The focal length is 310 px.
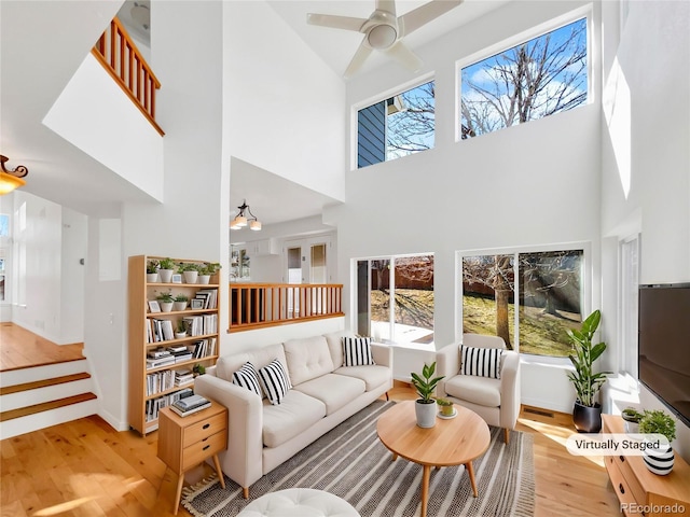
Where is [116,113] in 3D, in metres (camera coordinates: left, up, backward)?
(2.08, 1.32, -2.83)

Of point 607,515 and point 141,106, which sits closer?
point 607,515

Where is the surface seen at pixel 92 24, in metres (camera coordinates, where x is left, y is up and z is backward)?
(1.05, 0.97, -1.29)

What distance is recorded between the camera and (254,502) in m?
1.63

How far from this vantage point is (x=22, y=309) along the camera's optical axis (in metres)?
6.82

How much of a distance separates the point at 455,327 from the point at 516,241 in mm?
1381

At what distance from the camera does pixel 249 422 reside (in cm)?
221

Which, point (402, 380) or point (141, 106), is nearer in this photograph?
point (141, 106)

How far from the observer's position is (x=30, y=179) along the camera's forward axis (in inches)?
121

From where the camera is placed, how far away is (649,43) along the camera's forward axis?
6.97 ft

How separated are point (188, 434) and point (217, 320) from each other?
4.81 ft

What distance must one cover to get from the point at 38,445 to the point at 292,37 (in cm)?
560

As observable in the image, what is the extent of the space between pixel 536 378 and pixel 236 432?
11.1 feet

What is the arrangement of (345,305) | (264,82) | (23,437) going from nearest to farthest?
(23,437) < (264,82) < (345,305)

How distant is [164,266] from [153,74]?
234 cm

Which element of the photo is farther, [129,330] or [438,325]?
[438,325]

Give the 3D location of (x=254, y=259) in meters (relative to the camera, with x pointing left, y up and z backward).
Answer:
(2.21, -0.01, -7.59)

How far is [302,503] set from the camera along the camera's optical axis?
1640 millimetres

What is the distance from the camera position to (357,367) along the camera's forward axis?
12.6 feet

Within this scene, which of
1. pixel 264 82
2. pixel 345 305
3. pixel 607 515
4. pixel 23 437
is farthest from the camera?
pixel 345 305

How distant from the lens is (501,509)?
2059mm

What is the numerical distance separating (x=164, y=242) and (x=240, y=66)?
230 cm

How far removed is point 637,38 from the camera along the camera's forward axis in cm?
235
